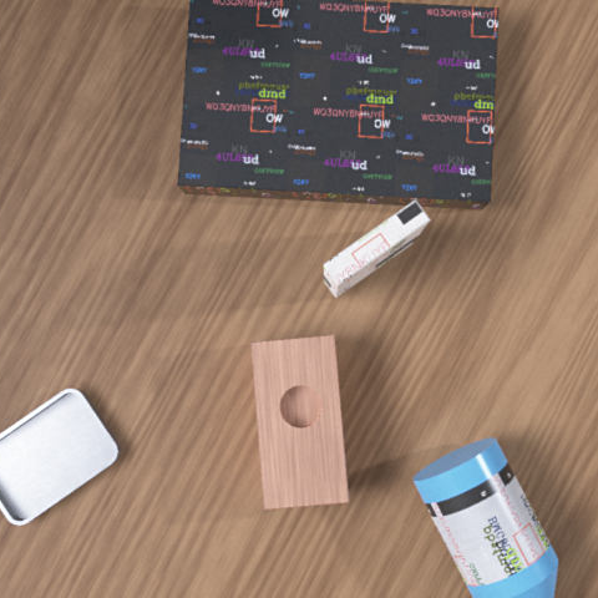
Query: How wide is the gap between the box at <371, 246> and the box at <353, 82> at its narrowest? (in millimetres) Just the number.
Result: 15
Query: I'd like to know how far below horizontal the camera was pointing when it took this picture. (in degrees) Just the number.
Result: 86
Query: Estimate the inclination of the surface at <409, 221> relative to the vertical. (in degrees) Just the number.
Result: 90
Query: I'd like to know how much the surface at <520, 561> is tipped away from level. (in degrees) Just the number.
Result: 10
